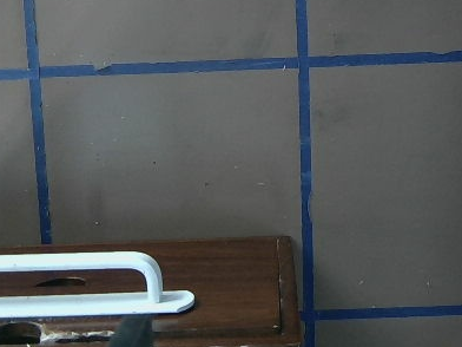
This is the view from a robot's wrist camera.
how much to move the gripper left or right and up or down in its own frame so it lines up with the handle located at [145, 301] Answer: You'd move 3.8 inches left and 2.9 inches down.
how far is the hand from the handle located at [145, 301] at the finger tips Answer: Around 8.7 inches, I'd say.
